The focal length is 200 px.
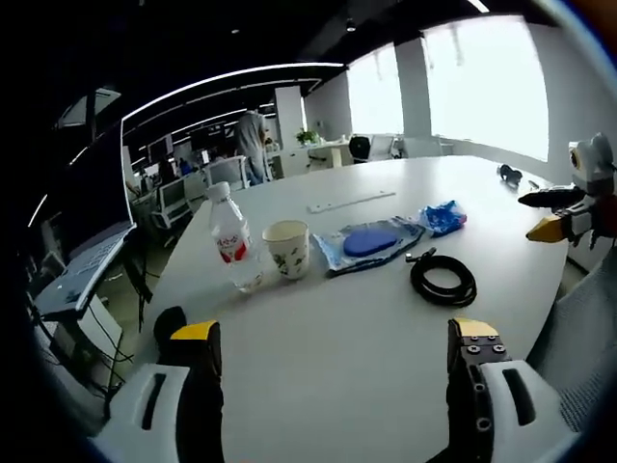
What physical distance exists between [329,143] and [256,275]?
3.617m

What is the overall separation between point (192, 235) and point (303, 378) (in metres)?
0.584

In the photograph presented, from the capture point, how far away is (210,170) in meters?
1.839

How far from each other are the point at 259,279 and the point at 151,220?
2990 mm

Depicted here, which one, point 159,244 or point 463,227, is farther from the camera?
point 159,244

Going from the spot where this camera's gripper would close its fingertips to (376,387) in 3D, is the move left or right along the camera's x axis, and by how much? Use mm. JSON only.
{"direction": "right", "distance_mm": 53}

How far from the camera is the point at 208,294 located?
31.4cm

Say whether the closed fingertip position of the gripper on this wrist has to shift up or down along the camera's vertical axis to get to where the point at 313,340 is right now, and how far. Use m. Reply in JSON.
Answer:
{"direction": "down", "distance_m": 0.076}

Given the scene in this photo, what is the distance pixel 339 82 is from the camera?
12.891 ft

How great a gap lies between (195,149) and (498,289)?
12.301 ft

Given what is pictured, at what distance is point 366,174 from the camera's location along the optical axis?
93.7 centimetres

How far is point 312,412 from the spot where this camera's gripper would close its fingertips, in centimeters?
12.4

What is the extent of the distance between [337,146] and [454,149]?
192.7 cm

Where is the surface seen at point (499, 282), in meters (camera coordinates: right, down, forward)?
(0.290, 0.075, 0.244)

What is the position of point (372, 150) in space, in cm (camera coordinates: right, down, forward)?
(58.5, -110.5, 239.7)

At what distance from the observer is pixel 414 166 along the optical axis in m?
1.041

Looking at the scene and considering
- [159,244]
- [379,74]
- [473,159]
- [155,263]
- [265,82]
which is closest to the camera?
[473,159]

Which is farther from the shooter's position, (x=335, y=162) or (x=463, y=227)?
(x=335, y=162)

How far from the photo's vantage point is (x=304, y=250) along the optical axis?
0.314 m

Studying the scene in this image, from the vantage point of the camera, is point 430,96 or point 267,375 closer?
point 267,375

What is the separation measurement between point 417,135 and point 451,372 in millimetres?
3369

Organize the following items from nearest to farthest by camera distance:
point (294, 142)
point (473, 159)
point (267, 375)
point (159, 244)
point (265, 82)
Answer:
point (267, 375), point (473, 159), point (159, 244), point (265, 82), point (294, 142)

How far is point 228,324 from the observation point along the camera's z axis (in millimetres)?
255

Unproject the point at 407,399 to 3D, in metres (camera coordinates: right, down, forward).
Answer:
(0.080, 0.160, 0.142)

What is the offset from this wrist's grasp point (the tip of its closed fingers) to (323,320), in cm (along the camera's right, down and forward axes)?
(-0.2, 5.9, 12.9)

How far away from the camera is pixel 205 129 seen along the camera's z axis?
2.560m

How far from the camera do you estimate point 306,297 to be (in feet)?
0.967
